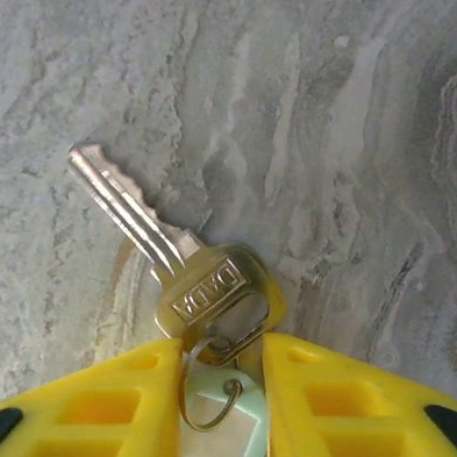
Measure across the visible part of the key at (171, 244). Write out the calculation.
True size ≈ 5.2 cm
Edges: (93, 145), (249, 343)
Apparent size = sqrt((249 - 93)^2 + (343 - 145)^2) = 252 px
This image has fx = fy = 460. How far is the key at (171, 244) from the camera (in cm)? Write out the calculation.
Distance = focal length * true size / apparent size = 460 * 5.2 / 252 = 9.5 cm
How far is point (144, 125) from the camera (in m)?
0.09
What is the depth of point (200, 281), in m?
0.09
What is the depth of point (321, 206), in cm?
9.3
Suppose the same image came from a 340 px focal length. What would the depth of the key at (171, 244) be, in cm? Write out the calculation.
Distance = focal length * true size / apparent size = 340 * 5.2 / 252 = 7.0 cm
